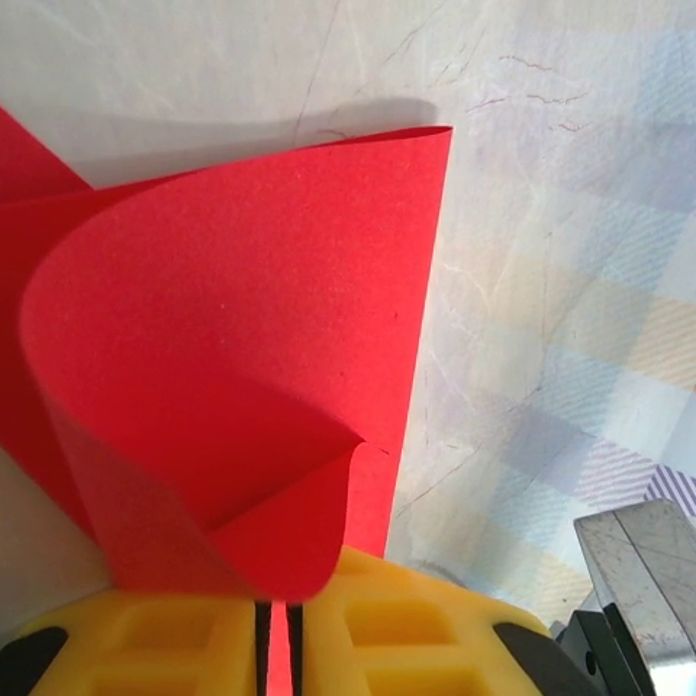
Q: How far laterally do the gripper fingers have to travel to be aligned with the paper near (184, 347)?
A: 12 millimetres left
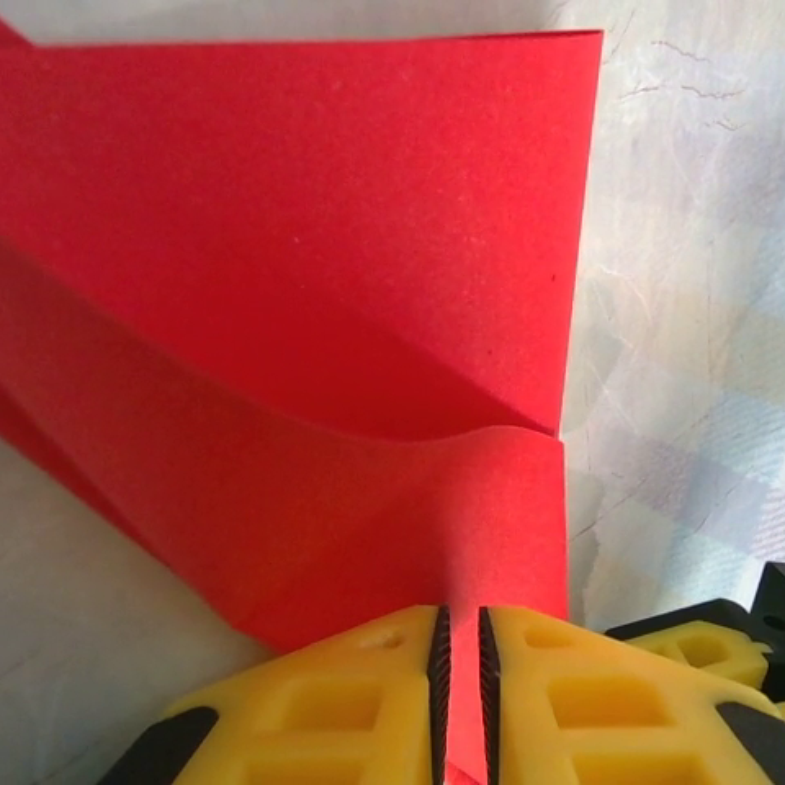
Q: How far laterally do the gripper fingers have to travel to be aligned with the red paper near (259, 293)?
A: 19 millimetres left
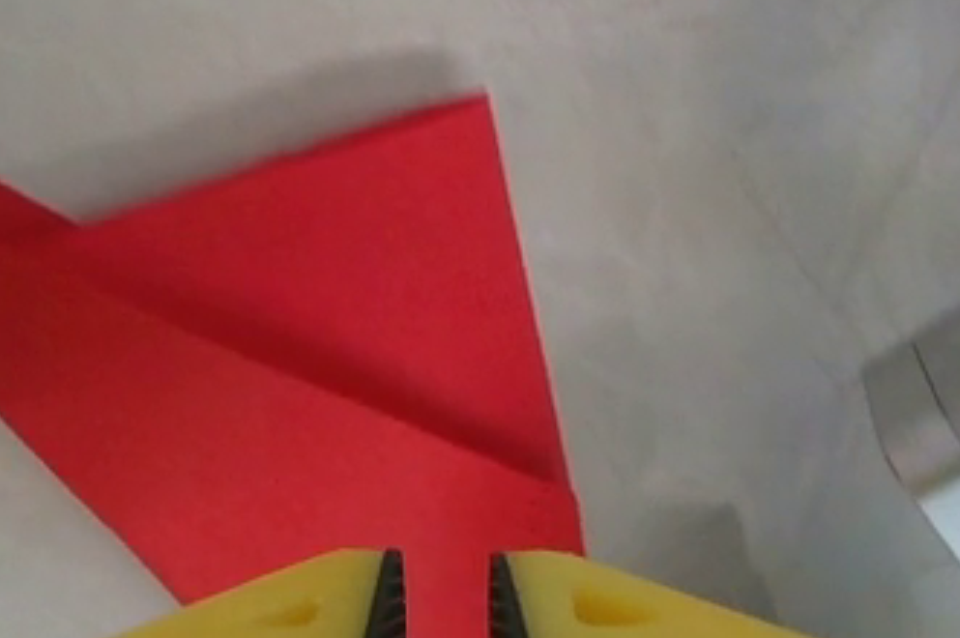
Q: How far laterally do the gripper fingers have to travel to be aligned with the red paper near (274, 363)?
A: 22 millimetres left
